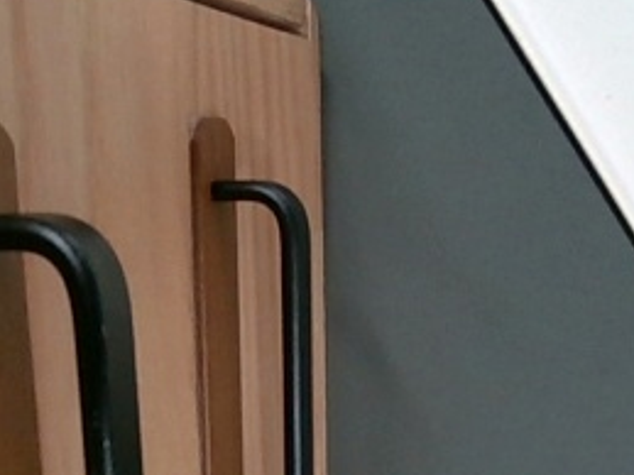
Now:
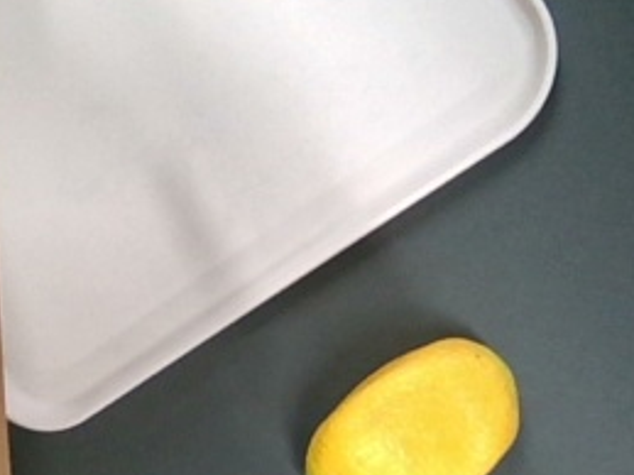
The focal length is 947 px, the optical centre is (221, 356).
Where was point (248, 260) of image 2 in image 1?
out of view
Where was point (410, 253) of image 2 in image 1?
out of view
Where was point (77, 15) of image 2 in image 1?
out of view
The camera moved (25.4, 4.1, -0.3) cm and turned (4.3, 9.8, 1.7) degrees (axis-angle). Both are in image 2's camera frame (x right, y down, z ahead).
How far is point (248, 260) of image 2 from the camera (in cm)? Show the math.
Match in image 1: out of view, so can't triangulate
Depth: about 37.4 cm
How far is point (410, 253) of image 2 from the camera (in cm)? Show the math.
Match in image 1: out of view, so can't triangulate
Depth: about 35.9 cm
